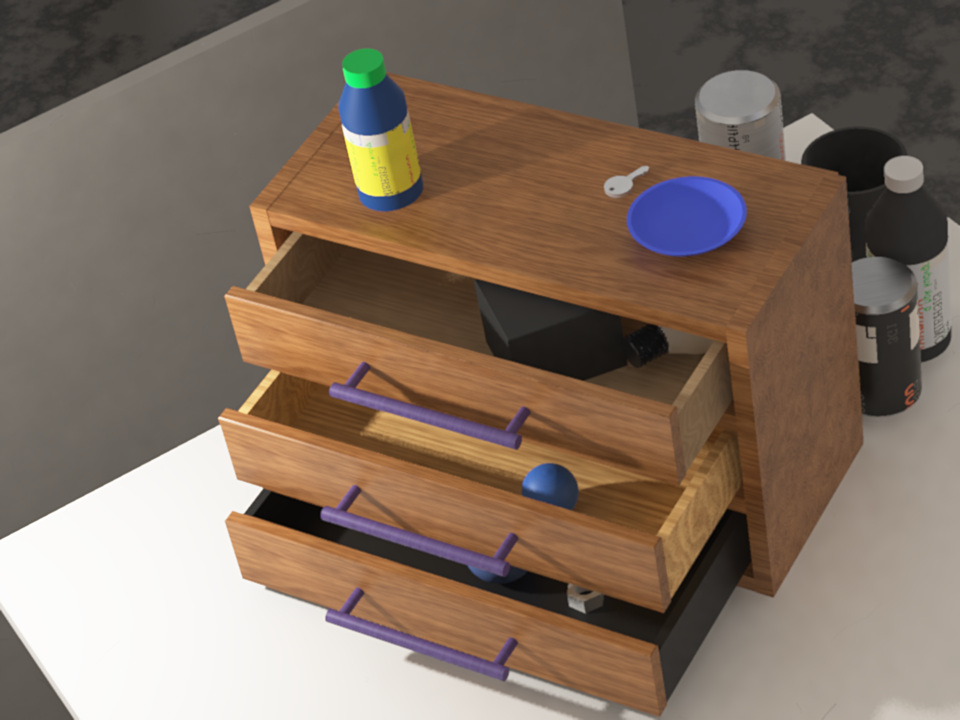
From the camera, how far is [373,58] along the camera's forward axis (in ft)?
6.220

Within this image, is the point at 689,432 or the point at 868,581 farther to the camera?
the point at 868,581

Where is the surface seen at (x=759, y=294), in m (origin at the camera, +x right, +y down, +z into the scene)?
(0.196, -0.046, 1.833)

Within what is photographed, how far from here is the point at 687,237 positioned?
1883 millimetres

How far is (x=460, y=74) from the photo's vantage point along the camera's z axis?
262.7 cm

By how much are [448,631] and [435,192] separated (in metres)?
0.331

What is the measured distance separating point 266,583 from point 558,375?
357mm

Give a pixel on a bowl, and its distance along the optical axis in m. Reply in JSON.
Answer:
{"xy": [686, 216], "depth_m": 1.900}

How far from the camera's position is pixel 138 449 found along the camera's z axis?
2.669 m

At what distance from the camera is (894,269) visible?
2.062m

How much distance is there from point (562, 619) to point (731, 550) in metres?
0.150

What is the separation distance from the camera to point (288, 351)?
195.3 cm

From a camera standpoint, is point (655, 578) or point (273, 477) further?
point (273, 477)

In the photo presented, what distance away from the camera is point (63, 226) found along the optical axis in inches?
97.02

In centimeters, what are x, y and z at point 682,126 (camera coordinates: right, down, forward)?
(27.3, -31.5, 352.8)

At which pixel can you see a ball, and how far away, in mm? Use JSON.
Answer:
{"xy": [551, 485], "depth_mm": 1915}

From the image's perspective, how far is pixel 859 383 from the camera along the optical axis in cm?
205.4

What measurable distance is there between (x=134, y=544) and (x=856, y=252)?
0.657 metres
